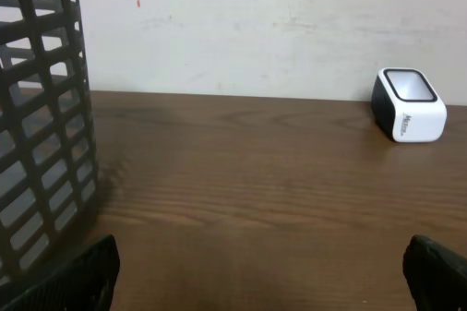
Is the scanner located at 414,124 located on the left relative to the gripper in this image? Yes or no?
no
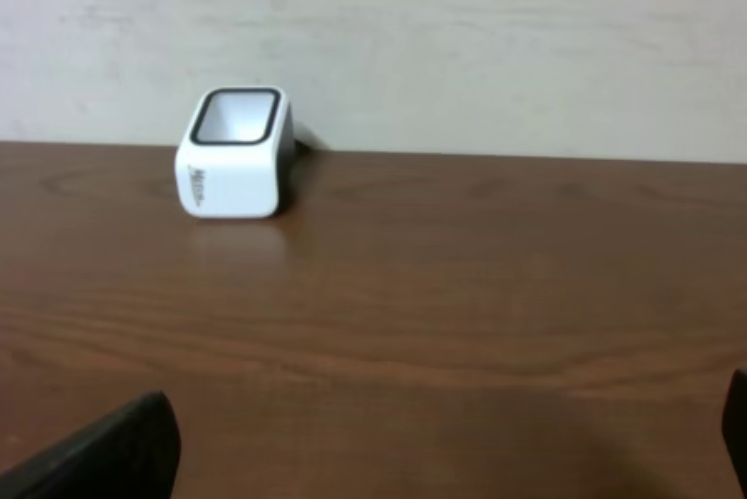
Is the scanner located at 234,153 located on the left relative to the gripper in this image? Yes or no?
yes
